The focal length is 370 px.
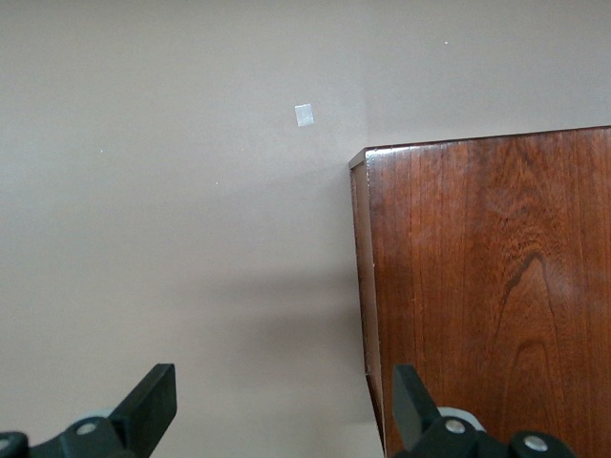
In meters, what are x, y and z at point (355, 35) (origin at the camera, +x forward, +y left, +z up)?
(0.535, -0.069, 0.287)

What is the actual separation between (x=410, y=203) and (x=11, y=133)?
60.6cm

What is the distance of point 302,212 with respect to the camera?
0.568 metres

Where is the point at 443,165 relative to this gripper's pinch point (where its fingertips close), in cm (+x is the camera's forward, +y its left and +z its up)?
(18.4, -13.8, 12.6)

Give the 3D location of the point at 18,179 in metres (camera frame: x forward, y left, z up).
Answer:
(0.573, 0.453, 0.083)

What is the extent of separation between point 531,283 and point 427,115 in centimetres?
29.4

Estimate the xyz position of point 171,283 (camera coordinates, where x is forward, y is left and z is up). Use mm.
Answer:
(587, 218, -81)

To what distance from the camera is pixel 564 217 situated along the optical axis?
35.0 centimetres

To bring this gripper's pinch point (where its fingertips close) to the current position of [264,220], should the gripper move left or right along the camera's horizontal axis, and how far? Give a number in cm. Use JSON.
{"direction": "left", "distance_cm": 5.7}

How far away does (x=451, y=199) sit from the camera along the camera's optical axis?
0.352 m

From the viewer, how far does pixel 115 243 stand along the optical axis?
0.582 metres

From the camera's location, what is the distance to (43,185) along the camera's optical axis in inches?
22.58

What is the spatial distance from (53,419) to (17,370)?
0.102 m

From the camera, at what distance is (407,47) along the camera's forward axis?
1.756 ft

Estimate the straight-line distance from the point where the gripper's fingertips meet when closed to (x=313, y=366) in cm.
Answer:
45.9

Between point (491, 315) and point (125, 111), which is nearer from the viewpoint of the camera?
point (491, 315)

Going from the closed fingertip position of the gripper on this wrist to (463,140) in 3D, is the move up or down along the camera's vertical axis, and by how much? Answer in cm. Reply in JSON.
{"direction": "up", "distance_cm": 14.9}

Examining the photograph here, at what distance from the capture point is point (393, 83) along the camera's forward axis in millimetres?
542

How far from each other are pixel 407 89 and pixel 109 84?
0.446 m

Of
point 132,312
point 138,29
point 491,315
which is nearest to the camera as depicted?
point 491,315

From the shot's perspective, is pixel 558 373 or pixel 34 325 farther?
pixel 34 325

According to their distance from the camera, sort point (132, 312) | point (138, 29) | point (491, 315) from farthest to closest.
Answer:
point (132, 312), point (138, 29), point (491, 315)

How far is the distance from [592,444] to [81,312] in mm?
702

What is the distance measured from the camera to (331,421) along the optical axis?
1.992 ft

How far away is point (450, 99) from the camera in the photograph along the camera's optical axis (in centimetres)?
54.2

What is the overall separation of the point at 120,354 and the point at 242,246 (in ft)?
0.900

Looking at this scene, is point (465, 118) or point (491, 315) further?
point (465, 118)
